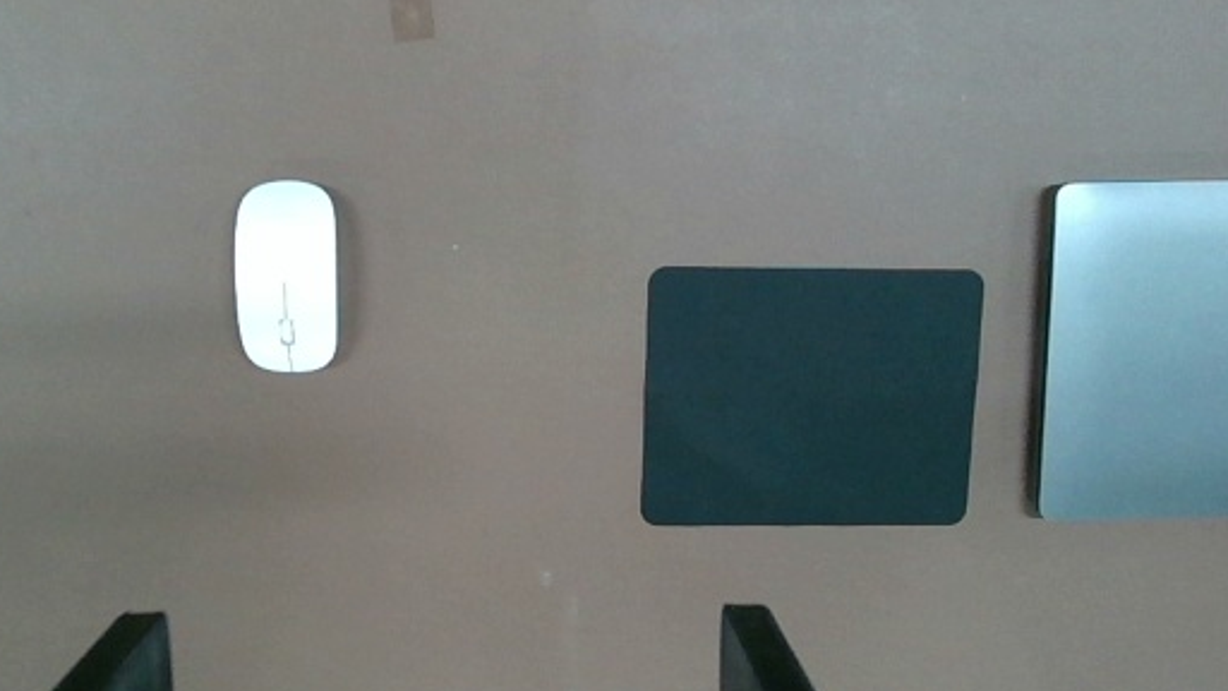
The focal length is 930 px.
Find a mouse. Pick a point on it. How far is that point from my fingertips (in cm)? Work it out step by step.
Where the fingertips would meet: pixel (450, 625), depth ≈ 16.4 cm
Mouse: pixel (286, 221), depth ≈ 53.3 cm
Ahead = object depth - fingertip depth = 53.3 - 16.4 = 36.9 cm
Right of the fingertips ≈ -11.7 cm
Down from the fingertips ≈ -9.2 cm
Total distance = √(ahead² + right² + down²) = √(36.9² + (-11.7)² + (-9.2)²) = 39.8 cm
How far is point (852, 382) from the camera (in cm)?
57.2
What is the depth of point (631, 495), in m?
0.578
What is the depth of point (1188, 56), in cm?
55.1
